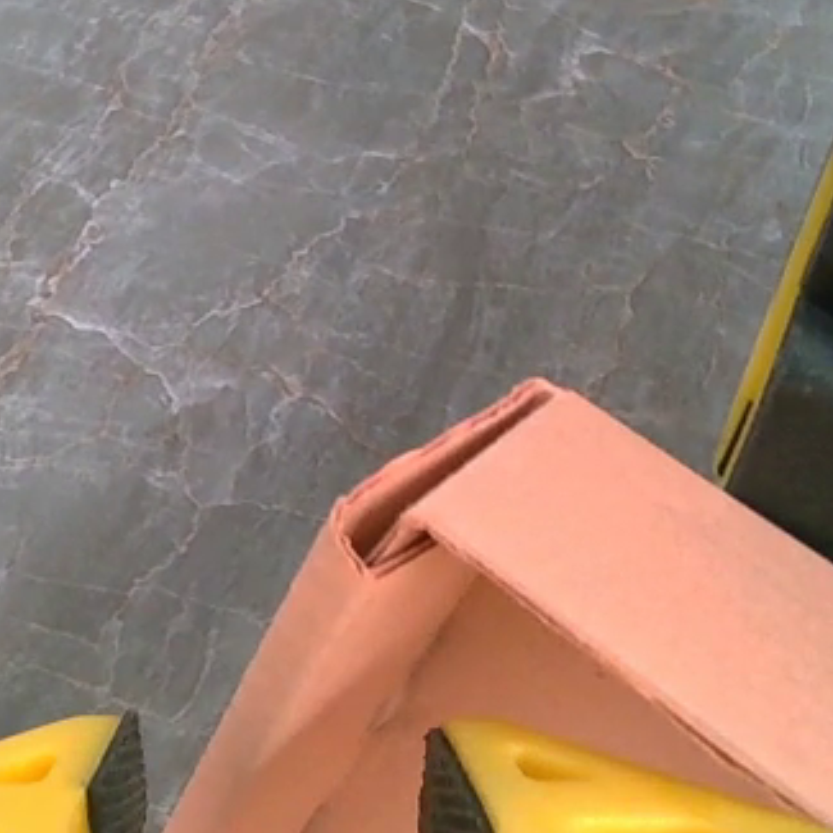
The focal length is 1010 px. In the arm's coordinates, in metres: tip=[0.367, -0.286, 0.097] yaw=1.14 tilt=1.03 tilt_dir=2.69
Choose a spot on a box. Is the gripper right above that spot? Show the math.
Box: at (534, 572)
Going straight down, the gripper lands at: (281, 786)
Offset right in the picture ≈ 0.019 m
Offset up in the picture ≈ 0.008 m
Picture right, in the arm's axes = (cos(yaw), sin(yaw)) = (cos(1.14), sin(1.14)) = (0.418, 0.909)
Picture up, in the arm's axes = (-sin(yaw), cos(yaw)) = (-0.909, 0.418)
Move = offset right × picture right + offset up × picture up = 0.019 × (0.418, 0.909) + 0.008 × (-0.909, 0.418) = (0.001, 0.021) m
Goal = tip + move = (0.367, -0.286) + (0.001, 0.021) = (0.368, -0.265) m
Distance to move = √(0.001² + 0.021²) = 0.021 m
Lined up (within 0.02 m)? 0.021 ≥ 0.02, so no
